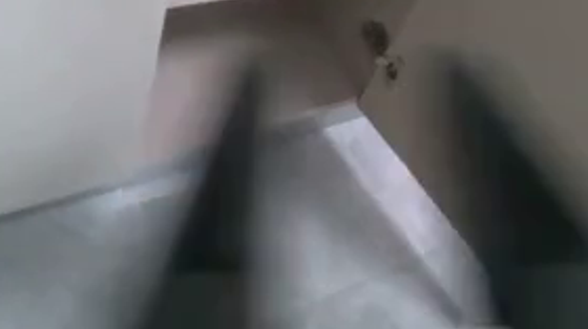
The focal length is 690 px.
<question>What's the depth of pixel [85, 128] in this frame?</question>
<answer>74.6 cm, roughly.</answer>
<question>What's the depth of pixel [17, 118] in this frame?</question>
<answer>67.8 cm, roughly.</answer>
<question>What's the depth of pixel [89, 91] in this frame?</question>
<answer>69.7 cm, roughly.</answer>
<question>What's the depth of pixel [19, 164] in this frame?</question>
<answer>74.5 cm, roughly.</answer>
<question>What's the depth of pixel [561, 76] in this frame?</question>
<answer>74.1 cm, roughly.</answer>
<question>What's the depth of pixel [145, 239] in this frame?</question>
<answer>97.5 cm, roughly.</answer>
